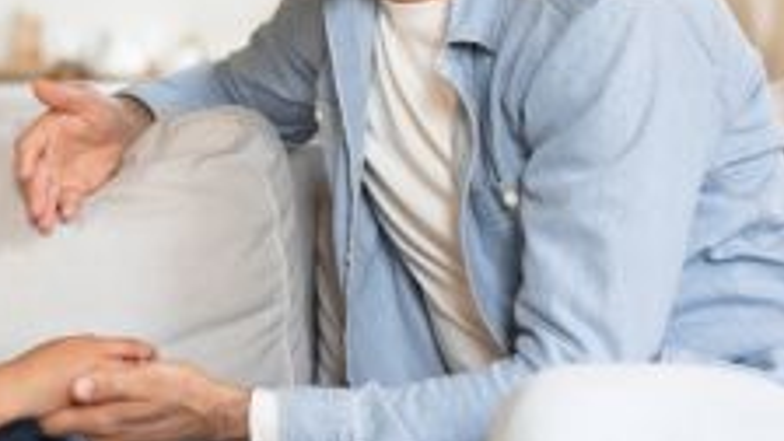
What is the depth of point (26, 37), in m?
4.816
